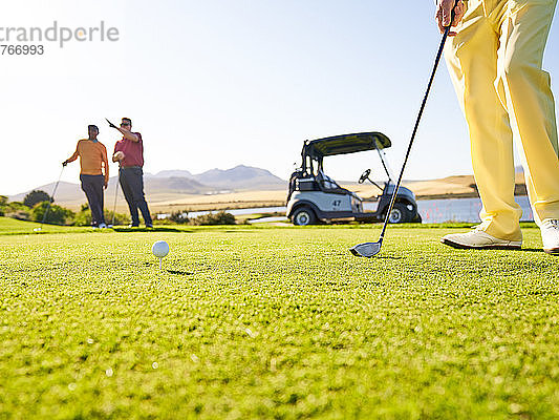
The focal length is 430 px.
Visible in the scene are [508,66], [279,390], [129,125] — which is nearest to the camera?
[279,390]

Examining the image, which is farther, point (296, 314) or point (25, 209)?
point (25, 209)

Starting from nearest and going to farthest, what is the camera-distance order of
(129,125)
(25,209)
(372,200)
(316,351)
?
(316,351)
(129,125)
(372,200)
(25,209)

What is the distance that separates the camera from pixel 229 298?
1236mm

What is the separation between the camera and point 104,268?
1874 mm

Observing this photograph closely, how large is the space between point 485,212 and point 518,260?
33.0 inches

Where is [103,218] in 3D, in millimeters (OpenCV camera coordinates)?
(-3368, 171, 8301)

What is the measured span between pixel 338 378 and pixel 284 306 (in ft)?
1.43

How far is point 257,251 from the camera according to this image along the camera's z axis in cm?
248

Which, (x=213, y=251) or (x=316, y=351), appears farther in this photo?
(x=213, y=251)

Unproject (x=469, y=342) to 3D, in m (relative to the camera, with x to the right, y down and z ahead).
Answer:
(0.38, 0.27, 0.87)

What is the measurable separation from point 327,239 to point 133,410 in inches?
114

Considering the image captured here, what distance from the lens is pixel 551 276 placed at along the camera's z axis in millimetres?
1540

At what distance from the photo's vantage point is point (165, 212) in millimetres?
18909

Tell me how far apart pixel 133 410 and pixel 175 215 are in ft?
59.1

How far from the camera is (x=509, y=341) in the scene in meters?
0.87

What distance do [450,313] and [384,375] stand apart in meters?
0.43

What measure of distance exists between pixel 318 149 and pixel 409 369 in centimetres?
1106

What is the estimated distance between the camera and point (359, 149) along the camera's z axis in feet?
39.8

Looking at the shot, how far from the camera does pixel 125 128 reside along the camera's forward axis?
7956mm

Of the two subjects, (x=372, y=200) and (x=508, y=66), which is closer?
(x=508, y=66)

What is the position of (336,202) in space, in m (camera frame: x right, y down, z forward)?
(1.42, -0.20, 10.83)

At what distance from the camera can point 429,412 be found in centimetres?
61
